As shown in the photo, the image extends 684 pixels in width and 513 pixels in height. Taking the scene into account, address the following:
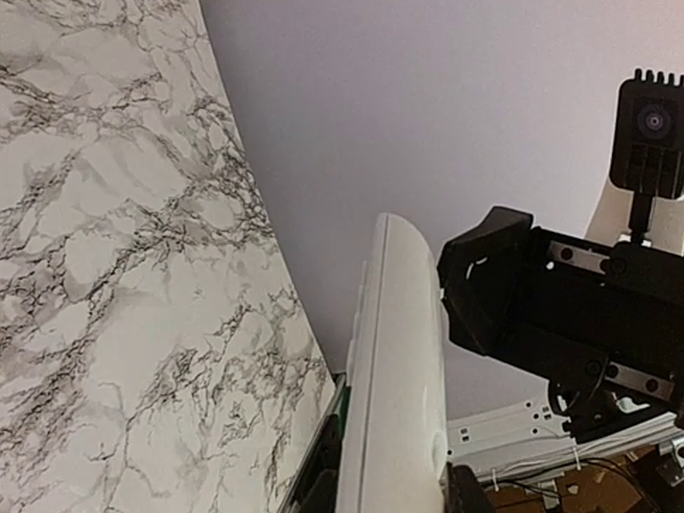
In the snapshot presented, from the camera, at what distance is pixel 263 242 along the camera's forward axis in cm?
69.7

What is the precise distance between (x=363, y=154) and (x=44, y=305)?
52.3 centimetres

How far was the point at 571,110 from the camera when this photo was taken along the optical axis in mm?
636

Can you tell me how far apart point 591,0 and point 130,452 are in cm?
81.9

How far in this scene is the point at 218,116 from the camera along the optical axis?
2.196 ft

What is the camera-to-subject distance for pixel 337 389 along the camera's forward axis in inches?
31.20

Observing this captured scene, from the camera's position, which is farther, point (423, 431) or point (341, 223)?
point (341, 223)

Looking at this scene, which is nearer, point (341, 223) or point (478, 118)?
point (478, 118)

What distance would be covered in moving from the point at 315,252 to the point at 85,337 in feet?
1.534

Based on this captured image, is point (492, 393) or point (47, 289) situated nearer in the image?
point (47, 289)

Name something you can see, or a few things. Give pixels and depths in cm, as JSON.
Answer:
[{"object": "remote", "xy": [389, 414], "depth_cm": 8.3}]

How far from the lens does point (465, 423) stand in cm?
55.8

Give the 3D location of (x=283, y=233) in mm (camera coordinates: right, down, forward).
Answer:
(-96, -37, 778)

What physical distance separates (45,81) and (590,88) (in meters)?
0.701

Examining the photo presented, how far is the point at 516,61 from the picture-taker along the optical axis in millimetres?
640

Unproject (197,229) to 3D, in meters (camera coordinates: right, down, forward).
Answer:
(-0.170, -0.030, 0.543)

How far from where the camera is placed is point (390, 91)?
2.276 feet

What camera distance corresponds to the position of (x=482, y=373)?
78.4 centimetres
